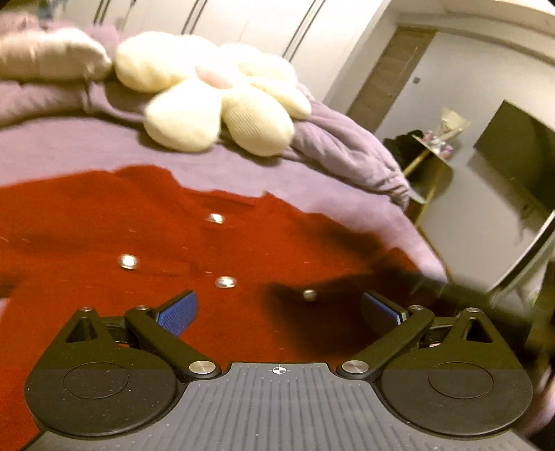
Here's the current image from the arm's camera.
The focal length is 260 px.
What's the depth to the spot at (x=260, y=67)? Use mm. 625
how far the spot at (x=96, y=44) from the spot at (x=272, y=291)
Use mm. 566
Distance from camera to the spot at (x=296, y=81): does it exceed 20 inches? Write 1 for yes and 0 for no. 1
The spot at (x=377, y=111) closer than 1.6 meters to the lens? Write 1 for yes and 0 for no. 0
